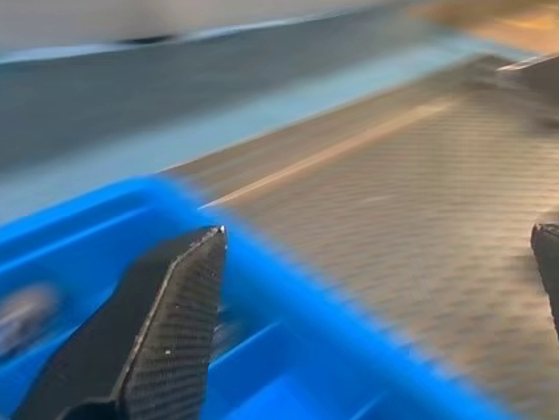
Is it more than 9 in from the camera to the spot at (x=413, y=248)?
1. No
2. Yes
2
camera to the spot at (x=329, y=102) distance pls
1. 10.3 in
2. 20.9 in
2
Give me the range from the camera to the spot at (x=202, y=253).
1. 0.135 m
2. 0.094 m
2
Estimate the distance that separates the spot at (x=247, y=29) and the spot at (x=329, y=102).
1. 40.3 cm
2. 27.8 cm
2
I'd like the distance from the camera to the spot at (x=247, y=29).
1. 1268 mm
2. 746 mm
2
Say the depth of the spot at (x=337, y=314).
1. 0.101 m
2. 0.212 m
2
